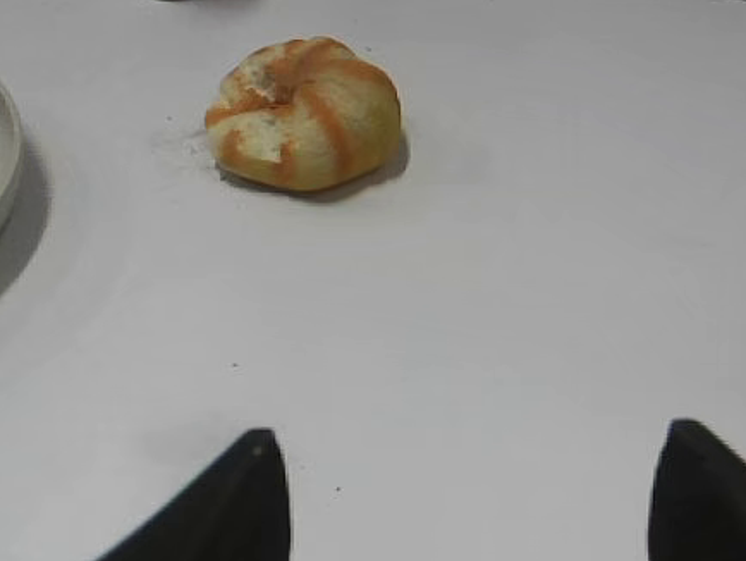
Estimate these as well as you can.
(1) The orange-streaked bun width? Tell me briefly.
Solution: Probably around 9.8 cm.
